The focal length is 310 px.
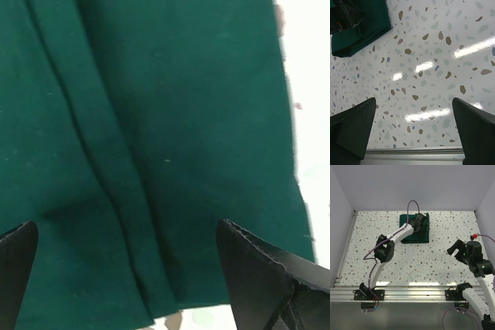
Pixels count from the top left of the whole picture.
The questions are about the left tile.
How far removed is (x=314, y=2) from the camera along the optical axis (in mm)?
181

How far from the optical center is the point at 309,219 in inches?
7.81

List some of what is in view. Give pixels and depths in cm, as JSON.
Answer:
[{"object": "green cloth", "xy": [84, 140], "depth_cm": 16.4}]

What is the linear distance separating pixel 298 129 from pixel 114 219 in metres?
0.123

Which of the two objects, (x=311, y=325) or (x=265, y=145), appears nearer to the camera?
(x=311, y=325)

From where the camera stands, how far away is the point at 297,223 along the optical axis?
0.189 m

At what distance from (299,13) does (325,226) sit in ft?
0.428

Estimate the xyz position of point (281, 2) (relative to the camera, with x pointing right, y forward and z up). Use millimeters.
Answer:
(66, 180, 92)

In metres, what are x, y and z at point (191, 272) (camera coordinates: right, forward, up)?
(0.016, 0.187, -0.066)

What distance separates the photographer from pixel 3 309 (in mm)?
104

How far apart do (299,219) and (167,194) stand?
0.082 metres

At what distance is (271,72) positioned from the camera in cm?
17.5

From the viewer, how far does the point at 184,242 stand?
0.606 ft

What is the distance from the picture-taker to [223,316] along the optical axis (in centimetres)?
20.6

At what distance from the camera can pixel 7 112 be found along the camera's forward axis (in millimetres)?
158

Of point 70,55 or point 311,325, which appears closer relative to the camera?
point 311,325

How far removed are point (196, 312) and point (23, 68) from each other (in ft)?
0.606

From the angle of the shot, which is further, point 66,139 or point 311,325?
point 66,139
